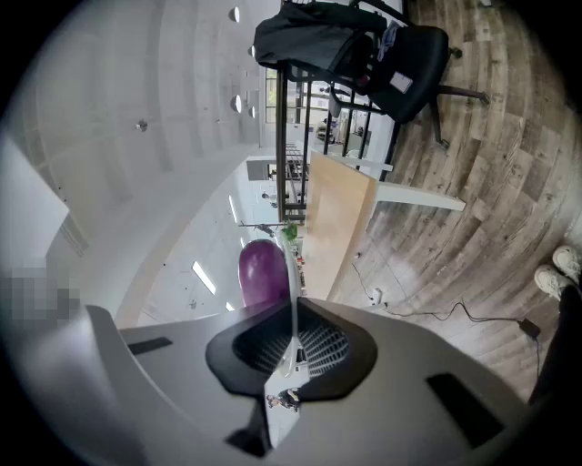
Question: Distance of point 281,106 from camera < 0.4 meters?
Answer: no

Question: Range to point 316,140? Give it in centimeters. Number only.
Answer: 660.2

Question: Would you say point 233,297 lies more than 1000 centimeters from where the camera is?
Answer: no

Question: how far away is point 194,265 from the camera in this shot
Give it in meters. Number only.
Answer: 2.211

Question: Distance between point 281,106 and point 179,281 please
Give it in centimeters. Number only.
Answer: 369.4

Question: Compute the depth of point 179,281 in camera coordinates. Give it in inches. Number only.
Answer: 99.0

